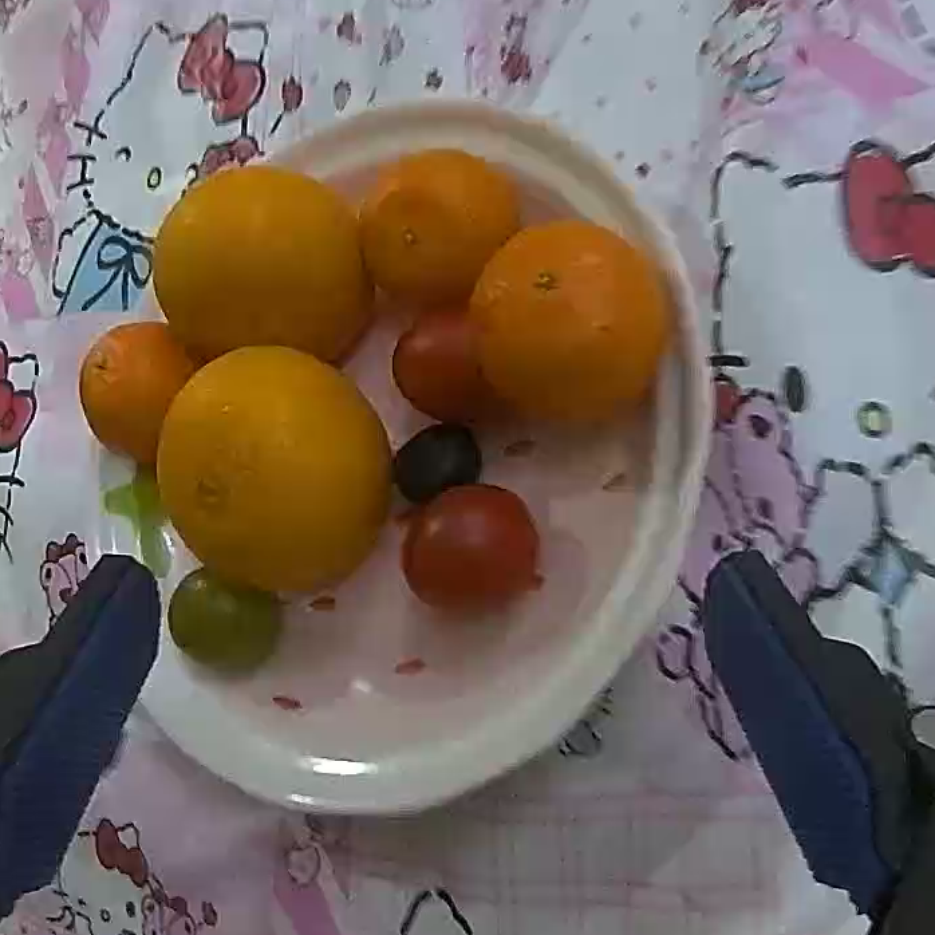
Q: Which vertical edge of the frame is not the closest one to the green fruit at x=229, y=624, right or left?
A) right
B) left
A: A
Q: If the green fruit at x=229, y=624 were in the middle of the frame, which direction, left or right, would the camera turn to put the red tomato at x=474, y=540 there instead?
A) right
B) left
A: A
